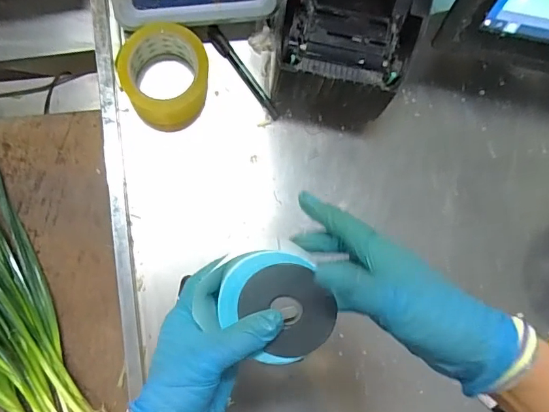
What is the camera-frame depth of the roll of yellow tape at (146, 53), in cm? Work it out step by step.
Edge pixels: (162, 22), (162, 131)
Actual span across the line of sight ≈ 13.1 cm
Span in the image = 131 − 22 = 109 px
Focal length ≈ 450 px
Depth = focal length × actual span ÷ span in the image = 450 × 13.1 ÷ 109 = 54.1 cm
